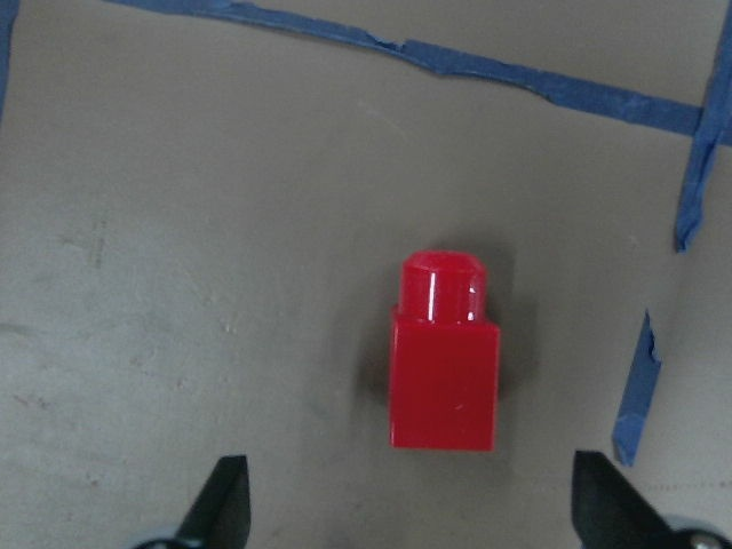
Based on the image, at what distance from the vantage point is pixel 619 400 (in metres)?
0.186

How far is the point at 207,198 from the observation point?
0.179m

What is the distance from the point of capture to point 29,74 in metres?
0.176

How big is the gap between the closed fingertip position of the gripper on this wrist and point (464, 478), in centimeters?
4.0

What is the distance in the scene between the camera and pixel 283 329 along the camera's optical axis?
0.184 m

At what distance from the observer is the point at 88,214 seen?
180 millimetres

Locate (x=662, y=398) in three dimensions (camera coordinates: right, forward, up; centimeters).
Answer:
(10.3, 18.6, -4.3)

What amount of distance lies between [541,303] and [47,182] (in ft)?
0.567

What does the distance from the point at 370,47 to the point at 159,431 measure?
15.0cm

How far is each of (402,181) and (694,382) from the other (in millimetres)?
124

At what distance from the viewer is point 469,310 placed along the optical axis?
0.514 feet

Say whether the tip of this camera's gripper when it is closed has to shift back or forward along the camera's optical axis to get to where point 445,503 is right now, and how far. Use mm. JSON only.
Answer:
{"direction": "forward", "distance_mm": 30}

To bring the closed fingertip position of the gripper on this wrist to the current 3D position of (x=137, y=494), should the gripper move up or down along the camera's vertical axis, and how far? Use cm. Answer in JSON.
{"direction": "down", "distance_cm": 2.2}

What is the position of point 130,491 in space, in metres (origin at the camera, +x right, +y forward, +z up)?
(-0.085, 0.191, -0.078)

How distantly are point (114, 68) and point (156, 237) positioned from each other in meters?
0.057

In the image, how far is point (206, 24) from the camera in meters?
0.174

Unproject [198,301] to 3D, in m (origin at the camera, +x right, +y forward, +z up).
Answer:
(-0.059, 0.183, -0.009)

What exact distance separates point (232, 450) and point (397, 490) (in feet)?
0.198

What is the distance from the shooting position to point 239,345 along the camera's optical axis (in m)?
0.185

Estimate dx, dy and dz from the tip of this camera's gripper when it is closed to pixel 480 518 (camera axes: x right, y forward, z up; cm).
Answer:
(2.9, 3.1, -3.0)

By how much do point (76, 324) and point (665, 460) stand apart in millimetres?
213

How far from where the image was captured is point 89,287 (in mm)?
183
